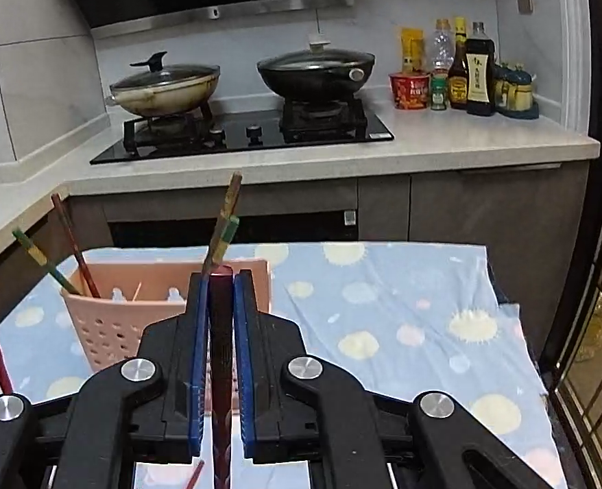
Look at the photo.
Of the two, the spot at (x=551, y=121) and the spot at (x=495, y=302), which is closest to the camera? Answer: the spot at (x=495, y=302)
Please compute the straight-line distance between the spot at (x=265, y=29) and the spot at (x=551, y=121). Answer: 0.939 m
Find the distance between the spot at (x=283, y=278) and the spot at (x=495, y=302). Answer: 0.295 m
